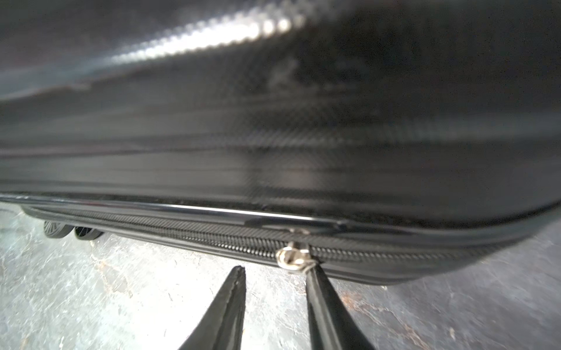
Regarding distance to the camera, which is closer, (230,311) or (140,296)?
(230,311)

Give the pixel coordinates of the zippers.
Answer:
(212, 239)

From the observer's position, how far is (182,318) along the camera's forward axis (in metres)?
0.176

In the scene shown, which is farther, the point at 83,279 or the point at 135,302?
the point at 83,279

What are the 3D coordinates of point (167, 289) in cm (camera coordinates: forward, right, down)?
(19.5, -10.8, 11.1)

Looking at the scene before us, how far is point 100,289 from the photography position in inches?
8.54

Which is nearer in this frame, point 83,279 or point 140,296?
point 140,296

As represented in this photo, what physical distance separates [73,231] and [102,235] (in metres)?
0.063

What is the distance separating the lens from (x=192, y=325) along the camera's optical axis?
17.0 centimetres

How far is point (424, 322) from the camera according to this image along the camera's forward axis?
131mm

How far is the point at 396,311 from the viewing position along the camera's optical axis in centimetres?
13.8

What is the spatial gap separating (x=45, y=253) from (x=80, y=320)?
0.464ft

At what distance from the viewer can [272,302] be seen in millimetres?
162

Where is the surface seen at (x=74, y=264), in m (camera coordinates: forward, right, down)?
(0.247, -0.254, 0.111)

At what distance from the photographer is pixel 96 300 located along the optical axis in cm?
21.1

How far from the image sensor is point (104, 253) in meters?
0.243

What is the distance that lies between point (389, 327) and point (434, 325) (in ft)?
0.091

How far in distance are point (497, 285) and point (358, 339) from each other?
0.147m
